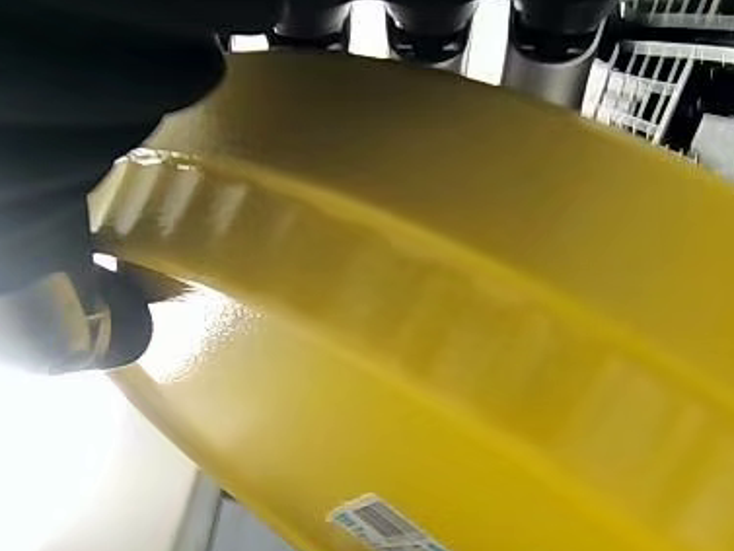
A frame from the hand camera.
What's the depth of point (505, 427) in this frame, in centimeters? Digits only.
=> 6.9
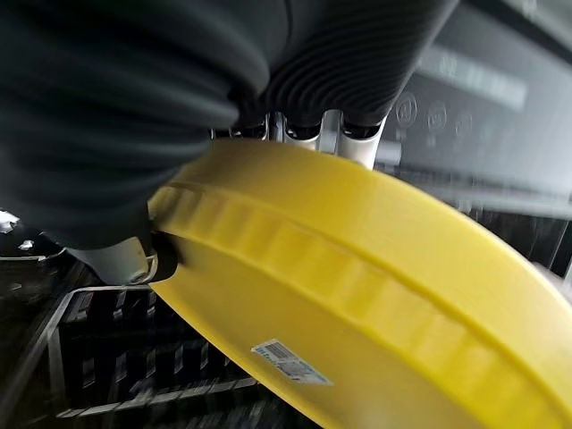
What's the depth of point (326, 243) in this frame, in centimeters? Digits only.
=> 7.0
